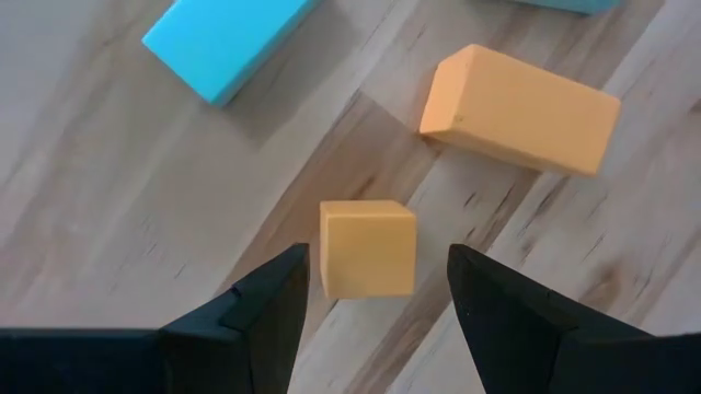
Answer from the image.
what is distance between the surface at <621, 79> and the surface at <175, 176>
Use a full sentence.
The surface at <621, 79> and the surface at <175, 176> are 0.194 metres apart.
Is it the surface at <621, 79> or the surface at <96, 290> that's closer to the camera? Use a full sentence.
Comparing the surface at <621, 79> and the surface at <96, 290>, the smaller distance from the camera belongs to the surface at <96, 290>.
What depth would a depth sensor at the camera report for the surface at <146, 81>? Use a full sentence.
From the lens, the surface at <146, 81> is about 0.127 metres away.
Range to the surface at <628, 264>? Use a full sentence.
The estimated depth of the surface at <628, 264> from the camera is 0.171 metres.
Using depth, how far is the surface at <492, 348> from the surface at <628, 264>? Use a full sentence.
A string stretched from the surface at <492, 348> to the surface at <628, 264> would measure 0.135 metres.
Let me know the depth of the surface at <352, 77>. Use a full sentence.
The distance between the camera and the surface at <352, 77> comes out to 0.138 metres.
